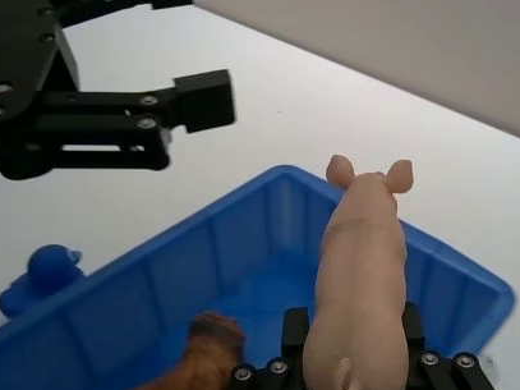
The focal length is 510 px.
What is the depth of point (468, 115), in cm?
55.7
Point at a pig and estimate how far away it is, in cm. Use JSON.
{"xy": [357, 359], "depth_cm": 13.8}
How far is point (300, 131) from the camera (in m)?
0.518
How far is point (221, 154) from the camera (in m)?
0.484
